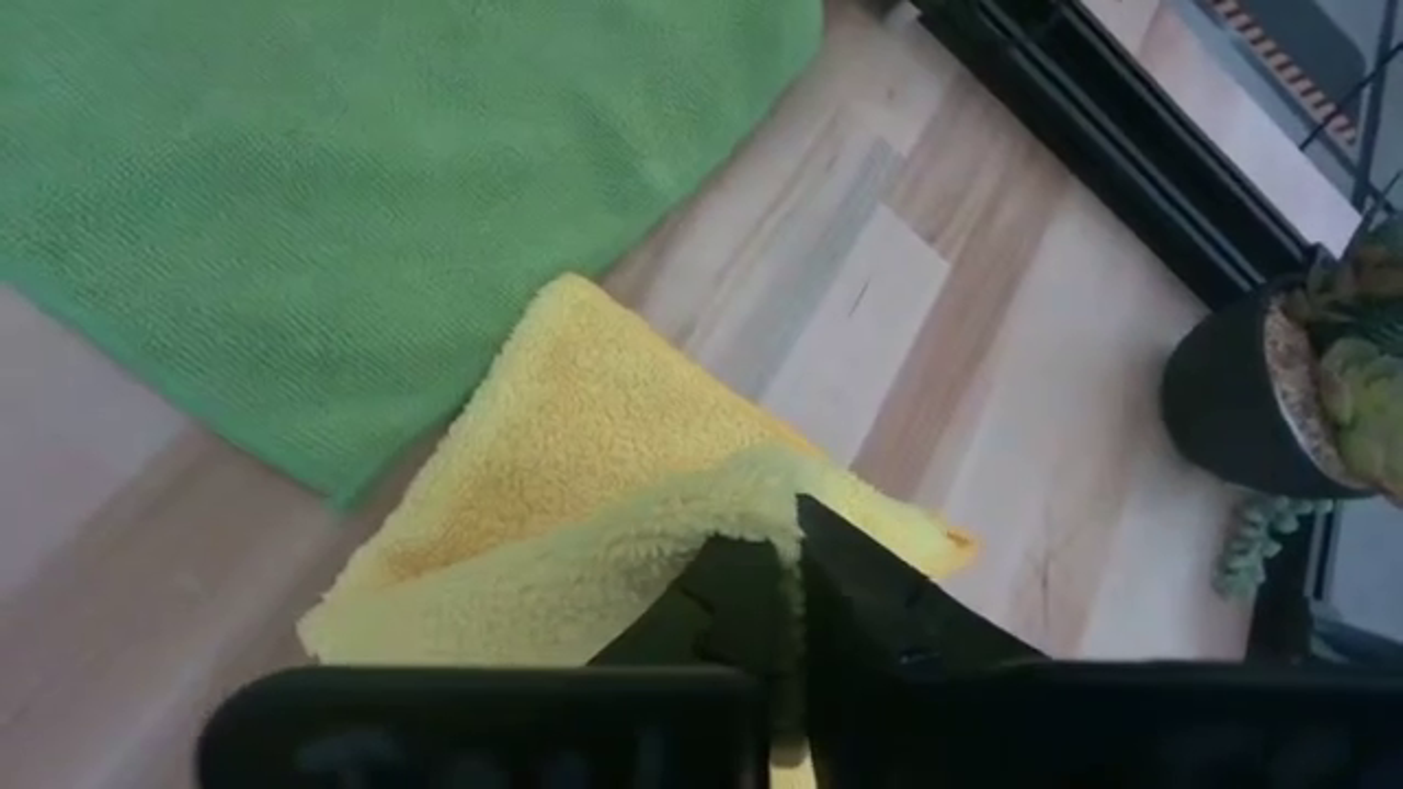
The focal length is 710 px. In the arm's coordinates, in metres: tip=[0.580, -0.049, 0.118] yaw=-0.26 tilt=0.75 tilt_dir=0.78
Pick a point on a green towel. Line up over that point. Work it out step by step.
Green towel: at (314, 174)
Where the gripper would land: (566, 556)
Gap right in the picture ≈ -0.083 m
Gap up in the picture ≈ 0.109 m
Picture right, in the arm's axes = (cos(yaw), sin(yaw)) = (cos(-0.26), sin(-0.26)) = (0.966, -0.257)
Picture up, in the arm's axes = (-sin(yaw), cos(yaw)) = (0.257, 0.966)
Move = gap right × picture right + gap up × picture up = -0.083 × (0.966, -0.257) + 0.109 × (0.257, 0.966) = (-0.052, 0.127) m
New position = tip + move = (0.580, -0.049) + (-0.052, 0.127) = (0.528, 0.078) m
Length of the move = √((-0.052)² + 0.127²) = 0.137 m
Already lined up (within 0.02 m)? 0.137 ≥ 0.02, so no
